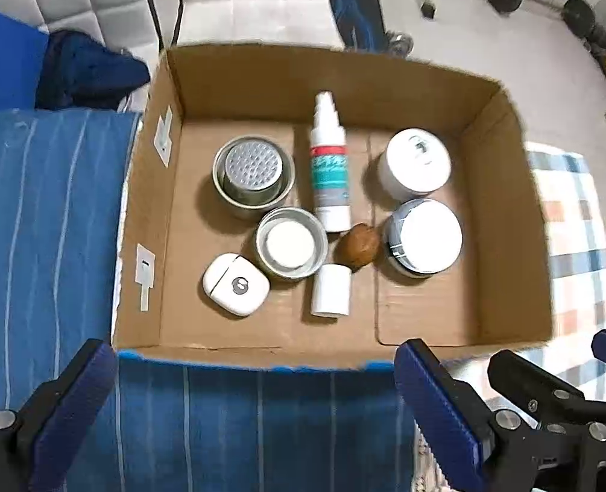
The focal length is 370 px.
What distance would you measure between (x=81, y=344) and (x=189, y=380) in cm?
10.9

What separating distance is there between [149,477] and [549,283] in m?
0.39

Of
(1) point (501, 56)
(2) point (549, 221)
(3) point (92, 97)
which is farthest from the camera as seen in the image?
(1) point (501, 56)

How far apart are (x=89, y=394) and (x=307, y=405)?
256 mm

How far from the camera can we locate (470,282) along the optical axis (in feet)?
1.19

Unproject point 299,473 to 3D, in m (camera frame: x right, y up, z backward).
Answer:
(0.003, -0.210, -0.296)

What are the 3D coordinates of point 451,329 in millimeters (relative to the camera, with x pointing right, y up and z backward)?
(152, -84, -348)

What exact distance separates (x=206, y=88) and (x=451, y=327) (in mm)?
335

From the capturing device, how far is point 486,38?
1.50 metres

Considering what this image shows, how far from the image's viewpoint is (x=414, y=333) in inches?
13.49

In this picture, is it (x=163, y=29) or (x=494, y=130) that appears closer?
(x=494, y=130)

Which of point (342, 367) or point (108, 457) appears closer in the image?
point (342, 367)

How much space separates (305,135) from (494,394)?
346 millimetres

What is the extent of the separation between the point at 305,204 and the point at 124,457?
30.0 centimetres

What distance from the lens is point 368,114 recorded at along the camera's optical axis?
365mm

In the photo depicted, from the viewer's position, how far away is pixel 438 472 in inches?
12.29

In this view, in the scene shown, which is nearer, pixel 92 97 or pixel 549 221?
pixel 549 221

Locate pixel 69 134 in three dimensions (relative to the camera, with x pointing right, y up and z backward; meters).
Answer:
(-0.255, 0.123, -0.336)

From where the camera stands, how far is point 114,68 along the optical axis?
0.65m

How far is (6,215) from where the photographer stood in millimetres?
300

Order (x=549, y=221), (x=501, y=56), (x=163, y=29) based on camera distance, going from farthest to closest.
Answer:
(x=501, y=56), (x=163, y=29), (x=549, y=221)

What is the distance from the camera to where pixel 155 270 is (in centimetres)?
29.5

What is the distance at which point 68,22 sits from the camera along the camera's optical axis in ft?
1.97
